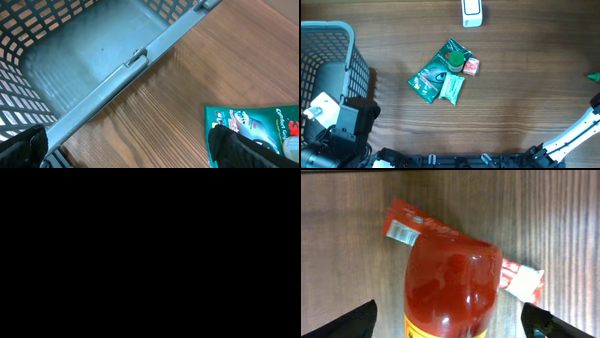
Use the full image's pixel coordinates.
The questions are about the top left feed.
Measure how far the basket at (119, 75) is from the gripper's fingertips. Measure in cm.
7.8 centimetres
